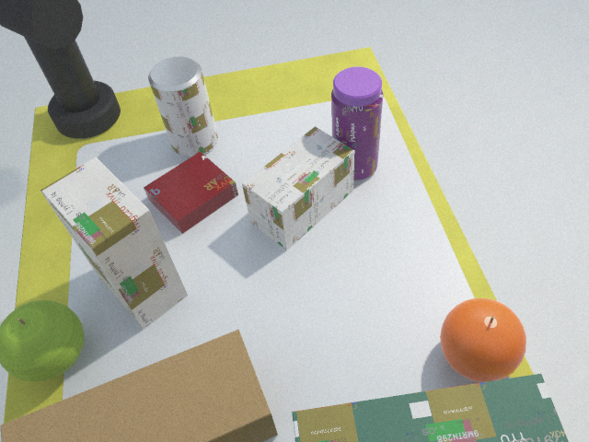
1. What is the depth value of the can at column 184, row 105 (mm)? Answer in JSON.
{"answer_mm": 690}
2. Estimate how far the spot at column 538, row 352 lies from the can at column 184, row 105 in the physical scene. Give it in mm. Answer in JSON.
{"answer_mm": 947}
3. The spot at column 521, row 393 and the spot at column 583, row 63: which one is nearer to the camera? Answer in JSON.
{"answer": "spot at column 521, row 393"}
4. Quick check: how far is the spot at column 492, row 365 from the box at column 118, row 239 (mm)? Answer in JSON.
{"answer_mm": 360}
